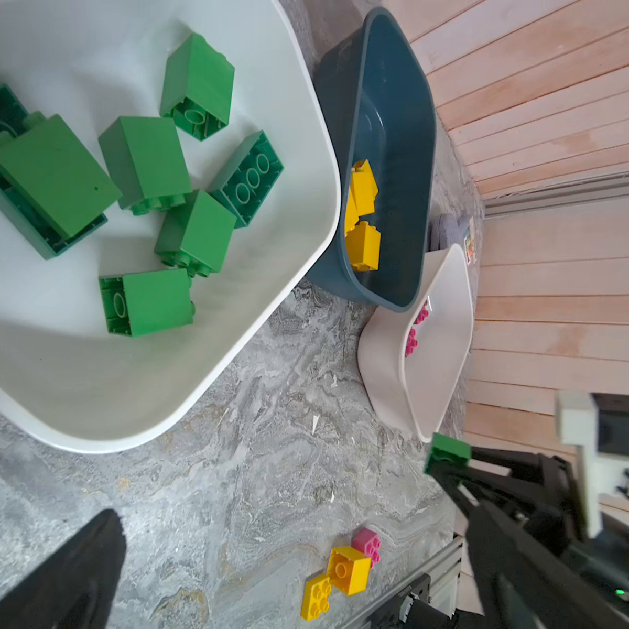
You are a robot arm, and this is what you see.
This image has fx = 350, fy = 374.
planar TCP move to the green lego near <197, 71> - Left 5.4 centimeters and up 12.0 centimeters
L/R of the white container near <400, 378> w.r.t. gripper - Right
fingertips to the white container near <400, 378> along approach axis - 24.4 centimeters
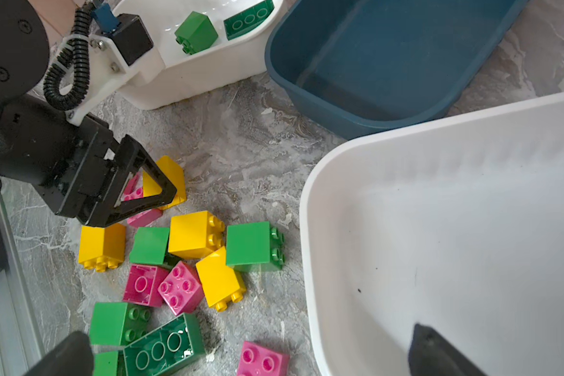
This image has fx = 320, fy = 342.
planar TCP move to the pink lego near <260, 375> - Right 1.2 centimeters and down 14.3 centimeters
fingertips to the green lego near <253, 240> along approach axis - 14.6 centimeters
